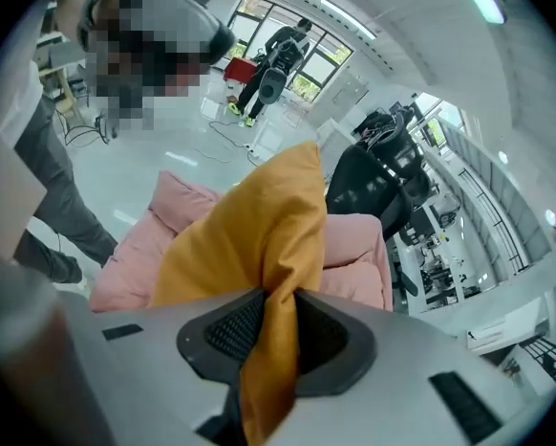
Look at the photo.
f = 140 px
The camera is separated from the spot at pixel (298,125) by 3.01 m.
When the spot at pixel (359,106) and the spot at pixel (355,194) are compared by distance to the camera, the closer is the spot at pixel (355,194).
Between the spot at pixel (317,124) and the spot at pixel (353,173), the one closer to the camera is the spot at pixel (353,173).
